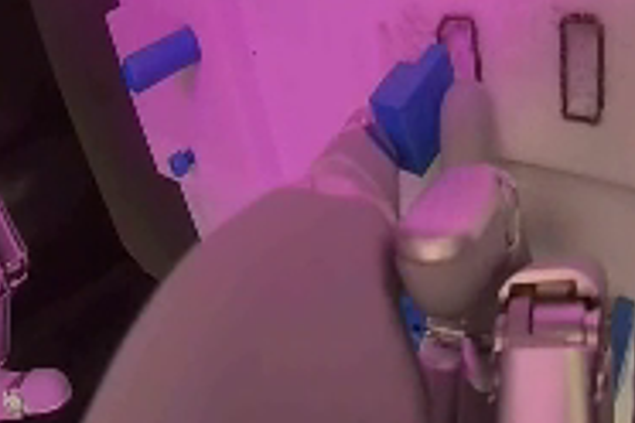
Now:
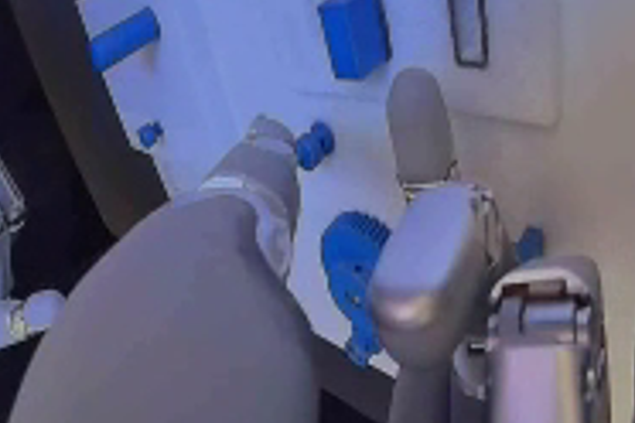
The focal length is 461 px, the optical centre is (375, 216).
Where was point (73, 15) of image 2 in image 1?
[102, 31]
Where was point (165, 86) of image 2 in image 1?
[203, 114]
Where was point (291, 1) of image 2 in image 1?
[363, 31]
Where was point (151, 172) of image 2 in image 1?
[180, 203]
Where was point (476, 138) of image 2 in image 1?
[574, 197]
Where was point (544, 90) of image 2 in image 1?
out of view
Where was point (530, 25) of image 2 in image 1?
out of view
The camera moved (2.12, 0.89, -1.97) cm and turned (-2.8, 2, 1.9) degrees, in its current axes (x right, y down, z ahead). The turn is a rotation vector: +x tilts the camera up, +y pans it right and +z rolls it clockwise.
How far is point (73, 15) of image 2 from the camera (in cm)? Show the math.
Same point in image 1: (102, 31)
Lens distortion: too large to triangulate
Estimated depth ~ 34.7 cm
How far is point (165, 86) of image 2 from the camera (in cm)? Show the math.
Same point in image 1: (203, 114)
Lens distortion: too large to triangulate
Estimated depth ~ 26.0 cm
